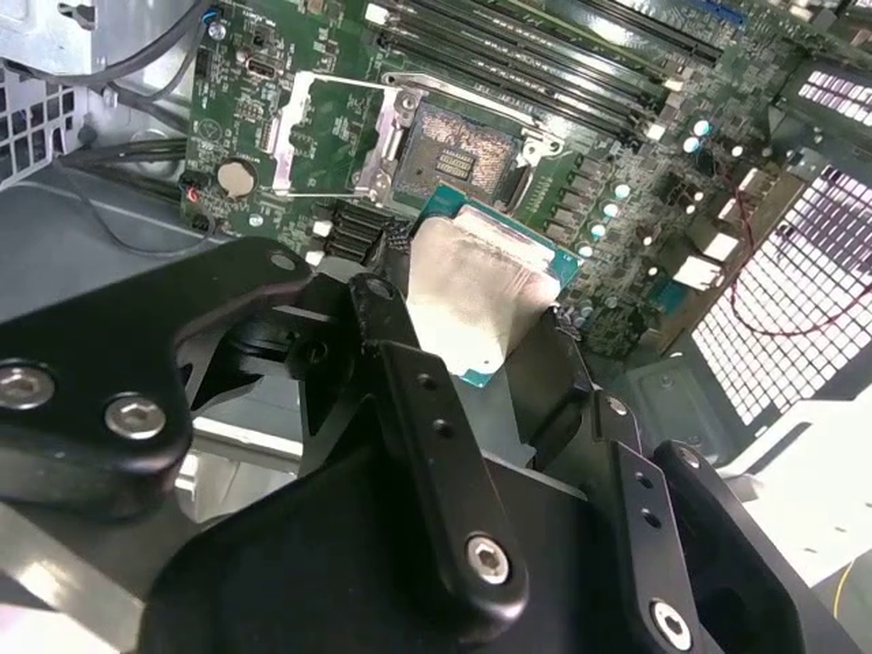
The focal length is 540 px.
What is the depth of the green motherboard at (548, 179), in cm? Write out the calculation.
True size ≈ 31.6 cm
Edges: (187, 179), (771, 179)
Size in pixels = 771 - 187 = 584 px
Distance = focal length × true size / size in pixels = 540 × 31.6 / 584 = 29.2 cm
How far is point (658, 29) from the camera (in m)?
0.254
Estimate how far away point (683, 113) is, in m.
0.280
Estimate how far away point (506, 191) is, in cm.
30.6
